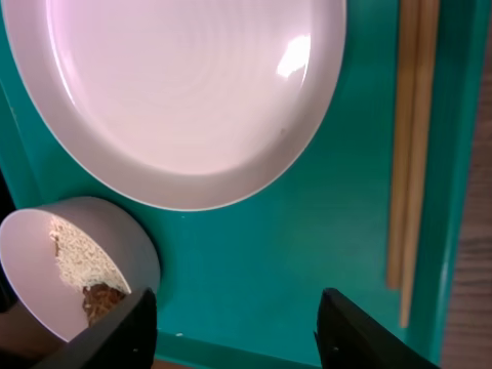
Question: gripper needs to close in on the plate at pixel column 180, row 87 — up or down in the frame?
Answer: Up

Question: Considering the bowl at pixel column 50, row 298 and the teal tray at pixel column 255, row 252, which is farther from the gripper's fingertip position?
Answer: The bowl

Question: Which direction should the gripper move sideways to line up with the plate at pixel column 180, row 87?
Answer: Left

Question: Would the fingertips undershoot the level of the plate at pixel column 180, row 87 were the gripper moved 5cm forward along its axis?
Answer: Yes

